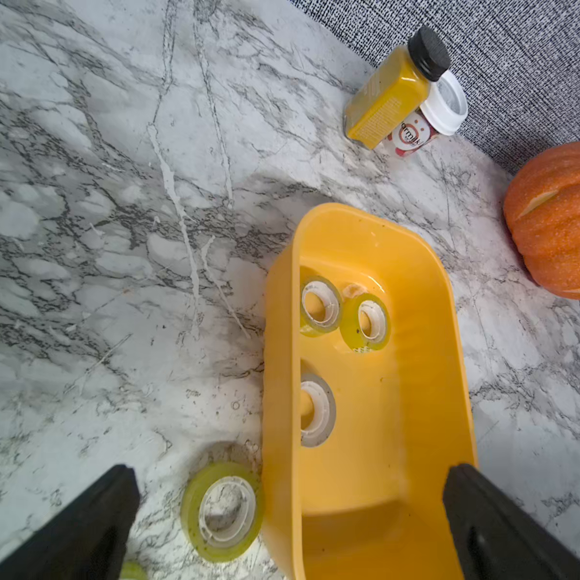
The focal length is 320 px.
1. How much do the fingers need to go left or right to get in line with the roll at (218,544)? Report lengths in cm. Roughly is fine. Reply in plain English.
I need to move sideways to line up with the roll at (218,544), and the move is 4 cm to the left.
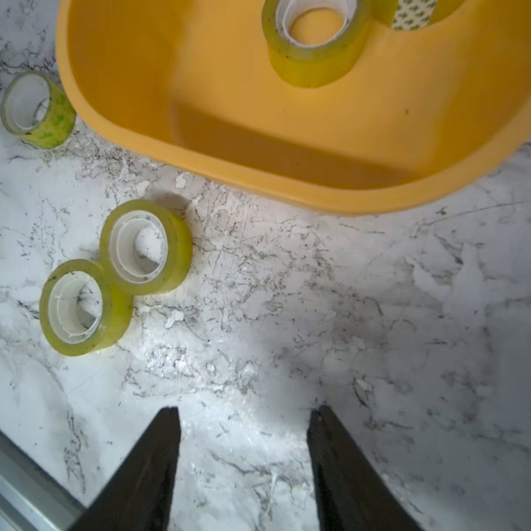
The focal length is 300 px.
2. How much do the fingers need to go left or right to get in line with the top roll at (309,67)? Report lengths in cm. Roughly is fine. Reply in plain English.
I need to move sideways to line up with the top roll at (309,67), and the move is 3 cm to the right.
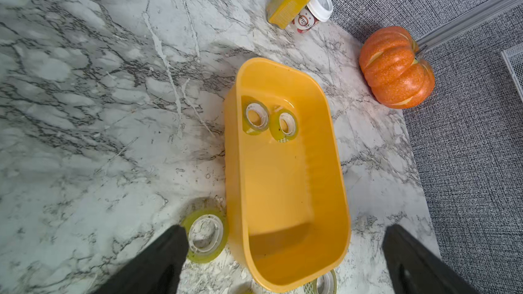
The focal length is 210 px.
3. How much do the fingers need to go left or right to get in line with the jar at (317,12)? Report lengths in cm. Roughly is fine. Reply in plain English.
I need to move sideways to line up with the jar at (317,12), and the move is 7 cm to the right.
